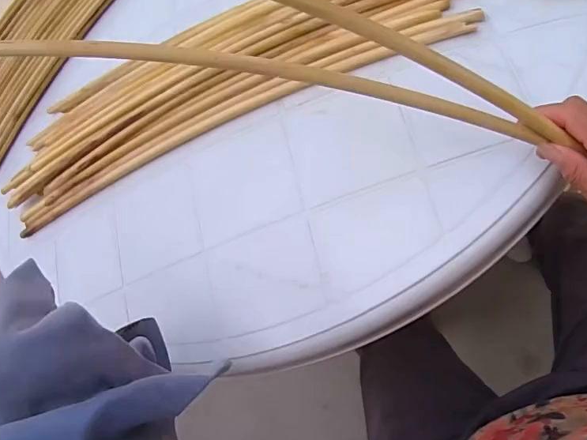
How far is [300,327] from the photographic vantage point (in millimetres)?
382

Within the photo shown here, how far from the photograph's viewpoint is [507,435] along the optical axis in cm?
36.8

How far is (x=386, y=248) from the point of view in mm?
371

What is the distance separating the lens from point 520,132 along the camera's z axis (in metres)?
0.30

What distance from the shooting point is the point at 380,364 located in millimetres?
565

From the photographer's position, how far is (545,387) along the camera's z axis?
0.42m

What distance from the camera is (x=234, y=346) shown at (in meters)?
0.40

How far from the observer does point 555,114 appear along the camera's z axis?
28.4 centimetres

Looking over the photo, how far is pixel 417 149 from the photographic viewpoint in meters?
0.38
